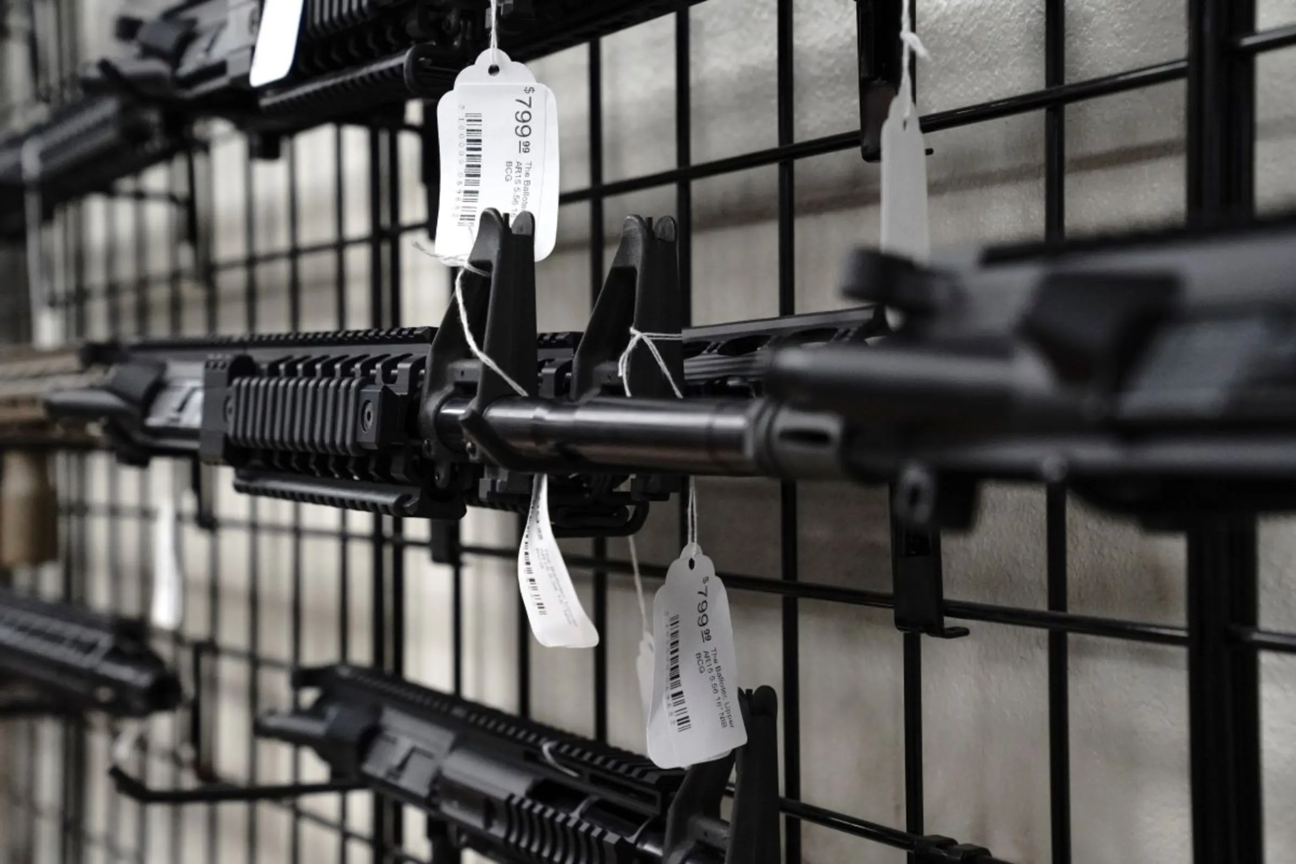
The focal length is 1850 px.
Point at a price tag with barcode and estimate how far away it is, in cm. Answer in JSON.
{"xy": [692, 668], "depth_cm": 65.0}
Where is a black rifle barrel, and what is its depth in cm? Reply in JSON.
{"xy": [661, 436], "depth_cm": 54.8}
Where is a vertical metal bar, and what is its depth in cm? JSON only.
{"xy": [599, 541], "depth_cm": 89.0}
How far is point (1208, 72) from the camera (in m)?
0.620
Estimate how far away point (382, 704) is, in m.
0.896
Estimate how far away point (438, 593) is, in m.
1.072
